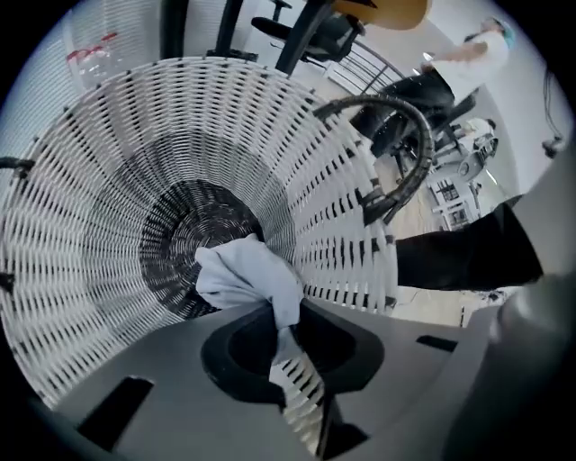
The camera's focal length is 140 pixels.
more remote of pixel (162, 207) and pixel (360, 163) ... pixel (162, 207)
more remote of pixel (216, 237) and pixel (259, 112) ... pixel (216, 237)
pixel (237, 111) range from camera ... 6 inches
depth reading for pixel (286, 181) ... 8 inches
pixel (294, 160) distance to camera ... 7 inches
